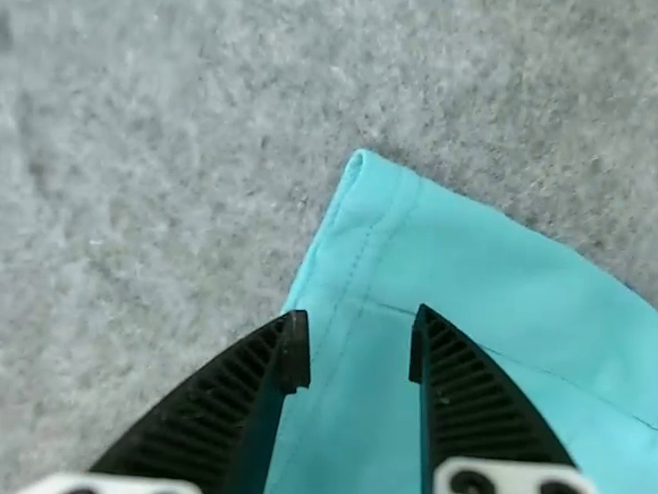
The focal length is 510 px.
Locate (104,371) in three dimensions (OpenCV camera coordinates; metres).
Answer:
(-0.065, 0.036, 0.150)

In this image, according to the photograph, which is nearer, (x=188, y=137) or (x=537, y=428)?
(x=537, y=428)

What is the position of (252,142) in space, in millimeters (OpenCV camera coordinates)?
(-20, -28, 138)

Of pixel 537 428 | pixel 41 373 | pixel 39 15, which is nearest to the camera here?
pixel 537 428

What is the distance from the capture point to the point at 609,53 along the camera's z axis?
0.480 ft

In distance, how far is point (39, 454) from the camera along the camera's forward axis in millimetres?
154

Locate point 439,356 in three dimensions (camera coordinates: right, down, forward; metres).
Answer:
(0.023, 0.023, 0.110)

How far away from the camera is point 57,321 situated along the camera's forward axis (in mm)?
144

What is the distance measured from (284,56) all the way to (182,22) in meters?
0.03

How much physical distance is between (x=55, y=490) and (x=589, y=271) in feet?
0.47

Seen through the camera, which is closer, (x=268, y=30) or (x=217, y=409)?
(x=217, y=409)

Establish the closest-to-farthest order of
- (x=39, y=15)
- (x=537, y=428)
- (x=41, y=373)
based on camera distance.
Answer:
(x=537, y=428) < (x=39, y=15) < (x=41, y=373)

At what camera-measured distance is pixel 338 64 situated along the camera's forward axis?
13.6cm

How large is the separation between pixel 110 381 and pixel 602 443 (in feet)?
0.49

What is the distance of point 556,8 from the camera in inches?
5.53

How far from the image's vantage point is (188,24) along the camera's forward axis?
0.13m

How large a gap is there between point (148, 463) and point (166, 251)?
0.233ft

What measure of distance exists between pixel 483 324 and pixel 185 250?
8.7 cm

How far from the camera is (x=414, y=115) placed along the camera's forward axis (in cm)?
14.2

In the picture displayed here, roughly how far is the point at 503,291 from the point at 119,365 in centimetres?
11.2

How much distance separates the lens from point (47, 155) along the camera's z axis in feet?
0.43

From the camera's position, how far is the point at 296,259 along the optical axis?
14.9cm

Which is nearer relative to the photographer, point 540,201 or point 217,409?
point 217,409
